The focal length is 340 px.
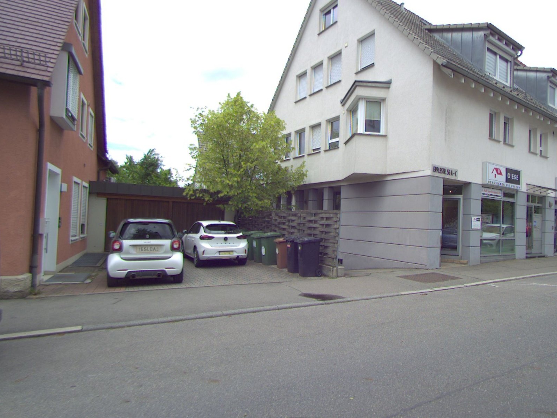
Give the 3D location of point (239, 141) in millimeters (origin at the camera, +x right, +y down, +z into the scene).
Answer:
(-1545, -2599, 13997)

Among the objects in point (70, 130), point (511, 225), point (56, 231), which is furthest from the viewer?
point (511, 225)

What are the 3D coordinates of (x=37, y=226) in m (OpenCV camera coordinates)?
(-5.23, 0.37, 7.84)

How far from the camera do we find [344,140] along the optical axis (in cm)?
1358

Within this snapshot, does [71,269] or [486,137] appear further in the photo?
[486,137]

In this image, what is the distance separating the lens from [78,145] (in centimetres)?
1202

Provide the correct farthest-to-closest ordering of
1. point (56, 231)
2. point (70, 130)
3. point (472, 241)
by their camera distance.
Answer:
point (472, 241), point (70, 130), point (56, 231)

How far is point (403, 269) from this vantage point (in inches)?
395

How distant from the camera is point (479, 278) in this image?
8944 millimetres

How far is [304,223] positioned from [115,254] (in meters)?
5.33

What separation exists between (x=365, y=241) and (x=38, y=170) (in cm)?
1025

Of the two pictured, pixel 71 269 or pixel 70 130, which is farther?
pixel 70 130

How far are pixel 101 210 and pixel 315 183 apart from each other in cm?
914

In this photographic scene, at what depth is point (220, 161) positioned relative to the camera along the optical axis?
49.0ft

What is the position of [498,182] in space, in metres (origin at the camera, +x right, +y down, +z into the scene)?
(8.57, -0.98, 12.79)

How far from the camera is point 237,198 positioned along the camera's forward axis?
1458 cm

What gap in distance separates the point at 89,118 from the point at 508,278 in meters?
15.7

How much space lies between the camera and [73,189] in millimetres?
12036

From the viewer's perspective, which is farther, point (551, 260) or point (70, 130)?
point (551, 260)

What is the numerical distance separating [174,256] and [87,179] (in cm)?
770

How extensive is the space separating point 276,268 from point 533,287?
21.8 feet

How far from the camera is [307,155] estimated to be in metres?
16.4

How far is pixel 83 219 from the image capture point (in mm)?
13653
